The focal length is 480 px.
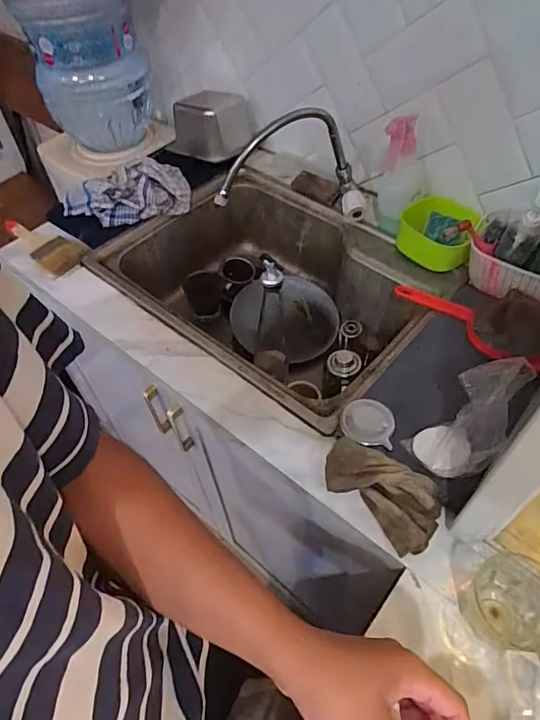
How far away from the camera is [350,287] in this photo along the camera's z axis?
0.953 m

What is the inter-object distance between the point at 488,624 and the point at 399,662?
0.774 feet

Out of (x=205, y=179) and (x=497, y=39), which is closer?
(x=497, y=39)

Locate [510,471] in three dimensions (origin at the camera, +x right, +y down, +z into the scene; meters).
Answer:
(0.212, 0.098, 0.424)

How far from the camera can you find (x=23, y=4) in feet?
3.157

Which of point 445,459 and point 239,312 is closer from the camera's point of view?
point 445,459

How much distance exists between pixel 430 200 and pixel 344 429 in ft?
1.508

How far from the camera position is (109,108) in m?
1.095

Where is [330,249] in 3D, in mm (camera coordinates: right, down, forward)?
(126, -231, 1005)

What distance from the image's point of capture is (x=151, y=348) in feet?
2.562

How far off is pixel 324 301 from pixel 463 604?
0.658m

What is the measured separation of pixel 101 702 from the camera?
286mm

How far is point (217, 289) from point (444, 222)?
18.47 inches

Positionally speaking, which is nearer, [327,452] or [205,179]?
[327,452]

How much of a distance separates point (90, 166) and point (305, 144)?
558 mm

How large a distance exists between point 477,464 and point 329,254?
0.572 meters

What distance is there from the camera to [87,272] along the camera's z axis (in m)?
0.894

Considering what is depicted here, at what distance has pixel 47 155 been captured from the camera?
3.846 feet

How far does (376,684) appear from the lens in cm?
32.8

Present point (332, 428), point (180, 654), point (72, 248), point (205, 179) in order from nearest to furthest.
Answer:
point (180, 654)
point (332, 428)
point (72, 248)
point (205, 179)

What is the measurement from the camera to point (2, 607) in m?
0.218

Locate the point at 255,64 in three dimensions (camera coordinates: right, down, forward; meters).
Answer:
(-0.031, -0.659, 1.074)

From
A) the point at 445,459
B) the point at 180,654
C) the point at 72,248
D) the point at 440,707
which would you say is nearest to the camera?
the point at 440,707
